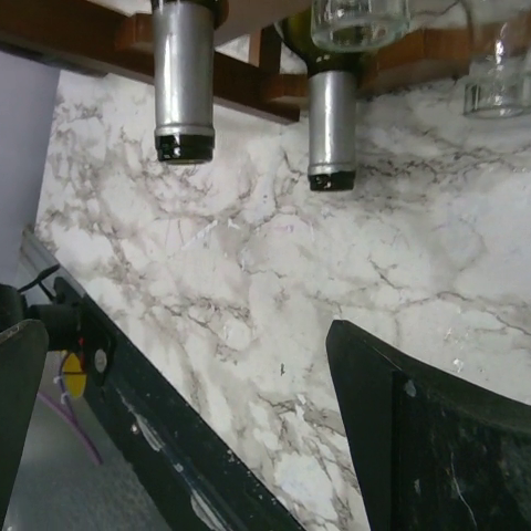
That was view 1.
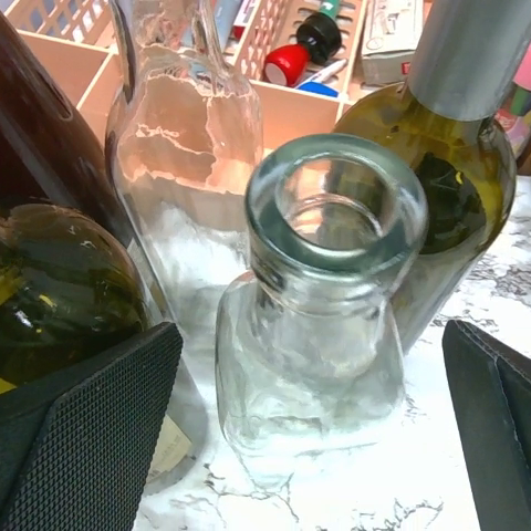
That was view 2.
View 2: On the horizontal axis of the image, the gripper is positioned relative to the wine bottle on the left.
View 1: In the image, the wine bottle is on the left.
